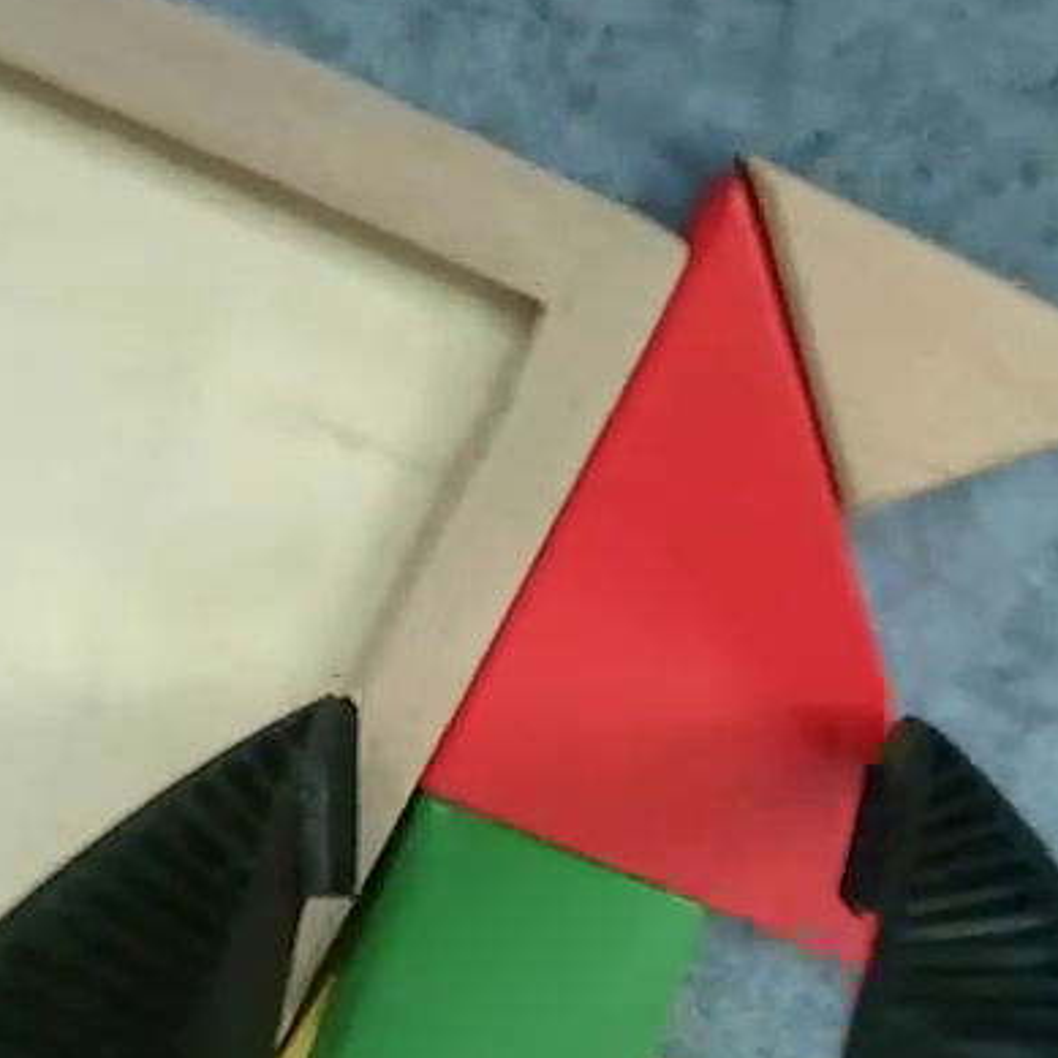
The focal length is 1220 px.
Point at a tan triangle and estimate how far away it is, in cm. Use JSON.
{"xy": [923, 352], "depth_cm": 11.5}
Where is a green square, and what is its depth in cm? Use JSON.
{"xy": [501, 953], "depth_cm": 13.5}
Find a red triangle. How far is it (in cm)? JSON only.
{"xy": [692, 599], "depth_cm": 12.4}
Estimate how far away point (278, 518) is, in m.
0.127
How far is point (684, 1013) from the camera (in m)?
0.152
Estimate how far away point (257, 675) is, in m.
0.134
